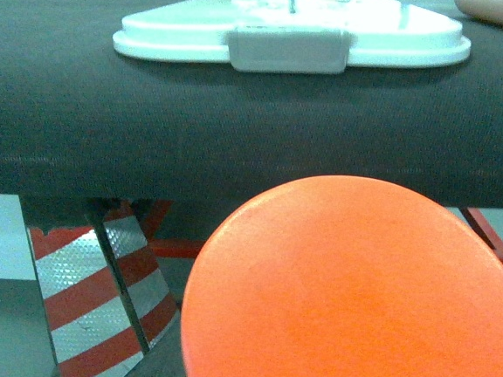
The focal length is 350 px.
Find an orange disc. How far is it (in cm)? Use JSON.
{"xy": [317, 313], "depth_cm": 6.2}
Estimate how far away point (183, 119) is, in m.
0.182
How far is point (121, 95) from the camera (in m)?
0.190
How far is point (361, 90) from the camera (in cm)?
18.9
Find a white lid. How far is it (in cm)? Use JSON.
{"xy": [352, 30], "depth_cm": 17.9}
